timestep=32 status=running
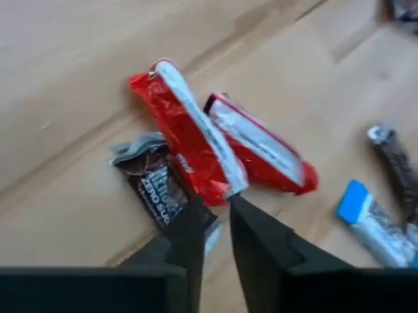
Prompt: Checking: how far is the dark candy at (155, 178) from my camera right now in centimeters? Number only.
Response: 14

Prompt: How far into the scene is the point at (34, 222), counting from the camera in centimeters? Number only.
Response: 12

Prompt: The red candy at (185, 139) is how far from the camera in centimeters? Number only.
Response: 15

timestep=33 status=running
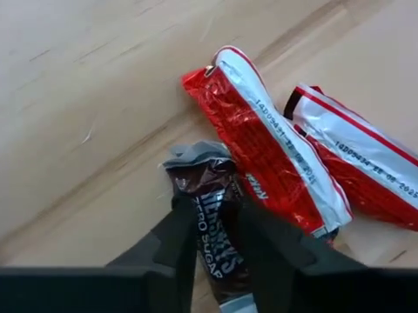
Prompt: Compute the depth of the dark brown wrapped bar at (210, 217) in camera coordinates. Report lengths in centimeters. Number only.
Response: 10

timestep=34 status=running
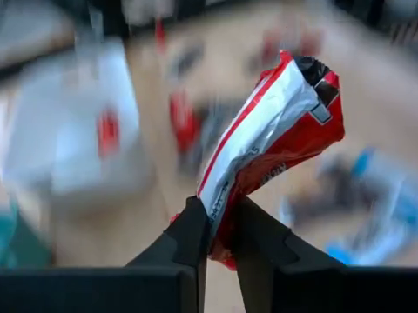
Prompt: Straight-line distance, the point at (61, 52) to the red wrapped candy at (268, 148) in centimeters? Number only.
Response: 59

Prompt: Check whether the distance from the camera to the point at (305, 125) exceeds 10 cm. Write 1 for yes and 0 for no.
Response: 0

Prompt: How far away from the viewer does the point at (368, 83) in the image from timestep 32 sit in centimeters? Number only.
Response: 23

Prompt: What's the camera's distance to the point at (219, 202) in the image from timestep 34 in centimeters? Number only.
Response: 8

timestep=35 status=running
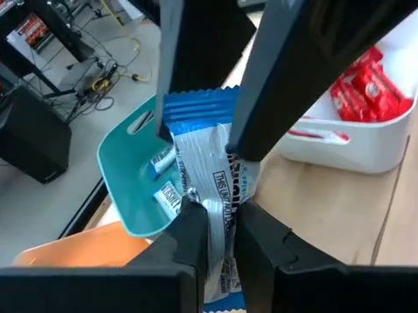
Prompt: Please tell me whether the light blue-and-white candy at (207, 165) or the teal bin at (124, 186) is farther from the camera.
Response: teal bin

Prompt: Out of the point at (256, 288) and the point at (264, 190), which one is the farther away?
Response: point at (264, 190)

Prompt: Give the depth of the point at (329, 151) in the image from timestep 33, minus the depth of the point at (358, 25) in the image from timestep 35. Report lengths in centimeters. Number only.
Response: 3

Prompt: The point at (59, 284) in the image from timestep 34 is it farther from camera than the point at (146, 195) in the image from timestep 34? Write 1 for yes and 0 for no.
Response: 0

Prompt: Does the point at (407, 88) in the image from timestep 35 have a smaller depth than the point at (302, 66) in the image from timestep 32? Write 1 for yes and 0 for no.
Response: 0

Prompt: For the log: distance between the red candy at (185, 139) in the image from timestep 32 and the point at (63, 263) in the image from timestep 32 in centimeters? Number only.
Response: 8

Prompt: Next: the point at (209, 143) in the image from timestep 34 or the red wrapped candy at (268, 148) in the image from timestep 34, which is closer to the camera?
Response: red wrapped candy at (268, 148) in the image from timestep 34

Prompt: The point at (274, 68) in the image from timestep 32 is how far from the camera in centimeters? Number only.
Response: 19

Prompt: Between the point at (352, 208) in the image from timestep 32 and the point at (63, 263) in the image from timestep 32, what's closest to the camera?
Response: point at (63, 263) in the image from timestep 32

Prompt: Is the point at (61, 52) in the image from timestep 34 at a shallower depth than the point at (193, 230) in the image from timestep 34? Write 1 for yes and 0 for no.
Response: 0

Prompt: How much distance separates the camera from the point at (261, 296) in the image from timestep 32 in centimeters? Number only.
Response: 7

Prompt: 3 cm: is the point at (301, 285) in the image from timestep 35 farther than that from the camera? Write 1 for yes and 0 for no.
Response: 1

